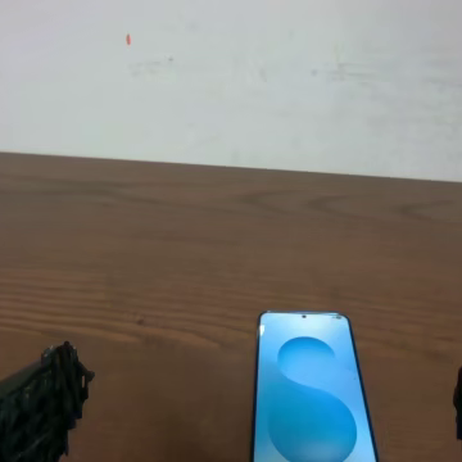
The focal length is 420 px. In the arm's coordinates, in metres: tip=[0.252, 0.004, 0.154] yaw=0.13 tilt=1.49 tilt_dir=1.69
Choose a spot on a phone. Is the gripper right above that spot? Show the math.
Phone: pixel (311, 415)
Going straight down, the gripper lands: below the picture
Offset right in the picture ≈ 0.038 m
Offset up in the picture ≈ 0.104 m
Picture right, in the arm's axes = (cos(yaw), sin(yaw)) = (cos(0.13), sin(0.13)) = (0.992, 0.130)
Picture up, in the arm's axes = (-sin(yaw), cos(yaw)) = (-0.130, 0.992)
Move = offset right × picture right + offset up × picture up = 0.038 × (0.992, 0.130) + 0.104 × (-0.130, 0.992) = (0.024, 0.108) m
New position = tip + move = (0.252, 0.004) + (0.024, 0.108) = (0.276, 0.112) m
Length of the move = √(0.024² + 0.108²) = 0.111 m
Lined up (within 0.02 m)? 0.111 ≥ 0.02, so no
